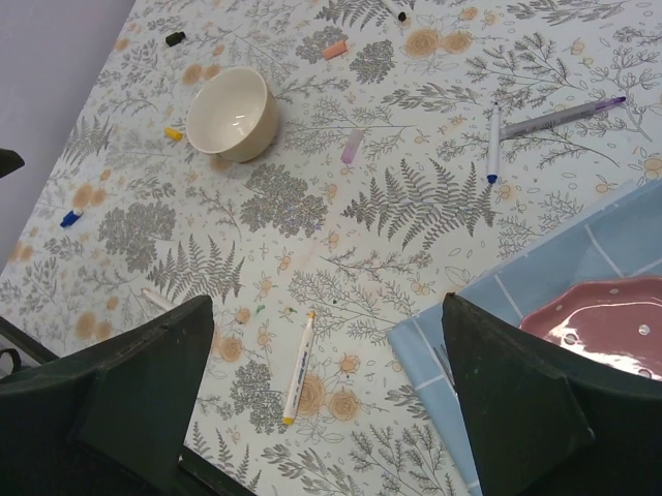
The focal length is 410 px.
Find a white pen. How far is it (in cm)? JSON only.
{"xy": [306, 340], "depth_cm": 42.0}
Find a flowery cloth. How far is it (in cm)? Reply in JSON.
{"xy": [291, 233], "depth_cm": 46.7}
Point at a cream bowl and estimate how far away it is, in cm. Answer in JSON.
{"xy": [233, 113], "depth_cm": 52.5}
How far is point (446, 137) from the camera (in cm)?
42.3
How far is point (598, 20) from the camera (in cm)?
39.3
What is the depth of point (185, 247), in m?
0.53
